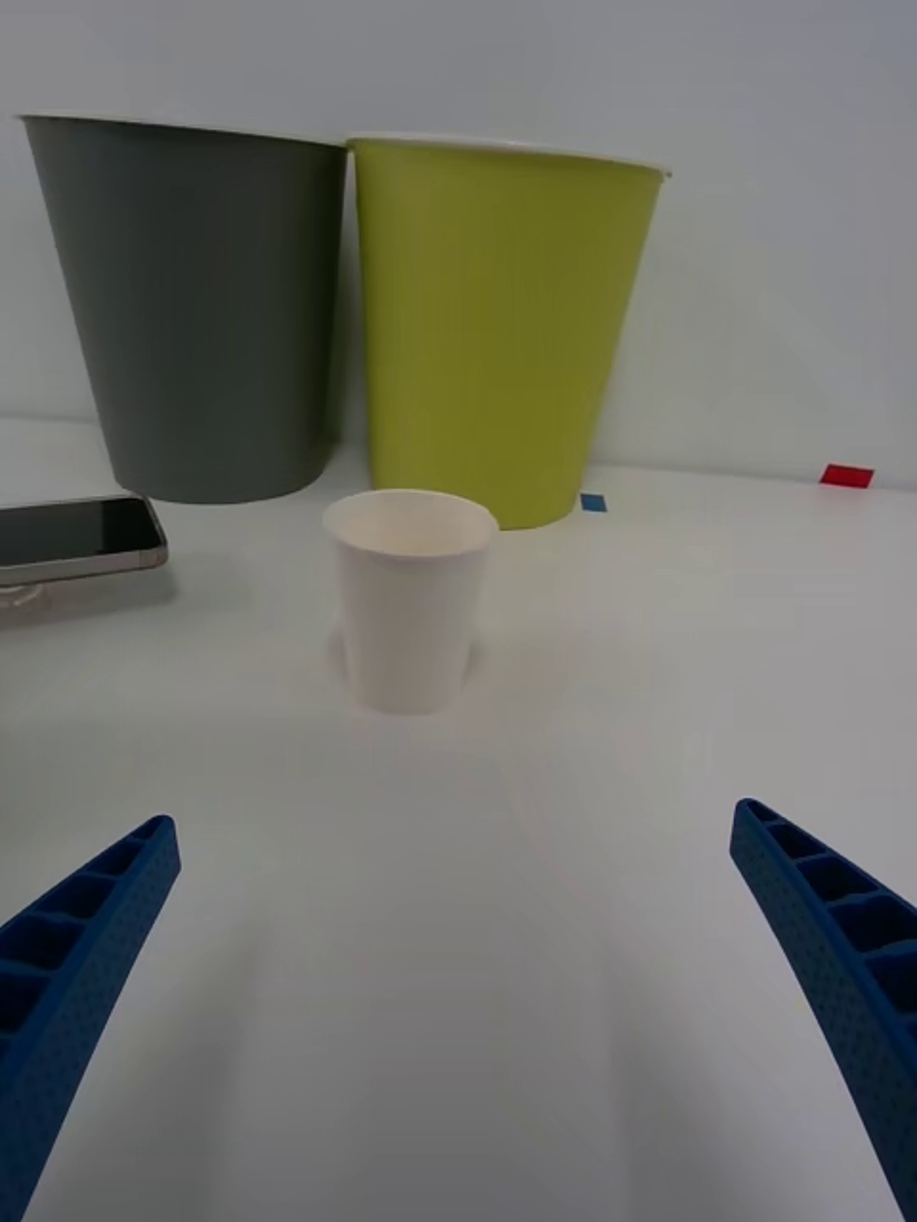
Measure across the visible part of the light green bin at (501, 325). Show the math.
Real size: about 16.9 cm
Edge pixels: (364, 320), (616, 352)
Size in the image = sqrt((616 - 364)^2 + (352 - 320)^2) = 254 px
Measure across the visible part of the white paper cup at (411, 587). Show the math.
Real size: about 10.1 cm
Edge pixels: (411, 489), (411, 715)
Size in the image = 715 - 489 = 226 px
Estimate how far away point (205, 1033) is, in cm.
20.2
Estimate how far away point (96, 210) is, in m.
0.43
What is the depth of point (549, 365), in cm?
46.7
